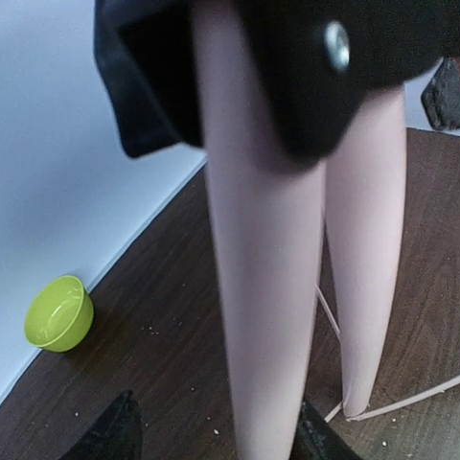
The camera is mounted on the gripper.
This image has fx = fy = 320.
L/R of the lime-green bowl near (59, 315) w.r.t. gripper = left
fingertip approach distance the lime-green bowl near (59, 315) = 28.3 cm
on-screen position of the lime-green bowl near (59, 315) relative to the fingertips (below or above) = above
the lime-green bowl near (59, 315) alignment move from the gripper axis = left by 21.8 cm and down by 19.4 cm
